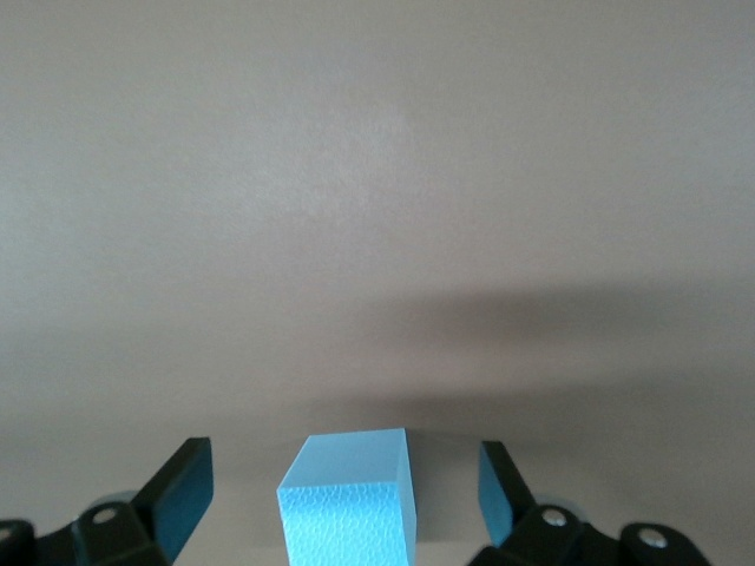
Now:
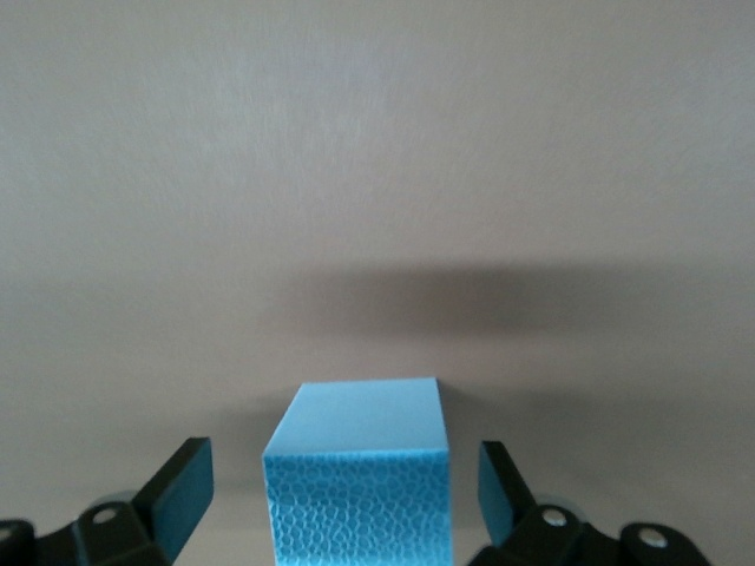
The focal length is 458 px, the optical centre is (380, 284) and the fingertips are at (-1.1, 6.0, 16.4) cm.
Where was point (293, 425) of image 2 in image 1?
[298, 469]
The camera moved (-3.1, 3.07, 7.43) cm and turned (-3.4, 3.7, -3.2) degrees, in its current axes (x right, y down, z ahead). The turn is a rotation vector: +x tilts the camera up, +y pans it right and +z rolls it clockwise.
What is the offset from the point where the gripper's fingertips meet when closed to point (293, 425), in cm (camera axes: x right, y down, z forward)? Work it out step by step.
Match in image 1: (298, 469)
Lens distortion: small
With the camera's turn undone = (298, 469) rotated by (3.4, -3.7, 3.2) degrees = (260, 435)
Disparity in x = 260 − 293 = -33 px
Pixels from centre = 260 − 380 = -120 px
Depth = (focal length × move right − pixels from centre × move ahead) ÷ disparity = (458 × (-3.1) − (-120) × 7.43) ÷ (-33) = (-1419.8 − (-891.6)) ÷ (-33) = -528.2 ÷ (-33) = 16.0 cm
Right of the camera = (x − centre x) × depth ÷ focal length = (293 − 380) × 16.0 ÷ 458 = -3.0 cm
Down from the camera = (y − centre y) × depth ÷ focal length = (425 − 284) × 16.0 ÷ 458 = 4.9 cm
From the fingertips = (right, down, depth) − fingertips = (-3.0, 4.9, 16.0) − (-1.1, 6.0, 16.4) = (-1.9, -1.1, -0.4) cm
Would closing now pinch that exact spot? maybe
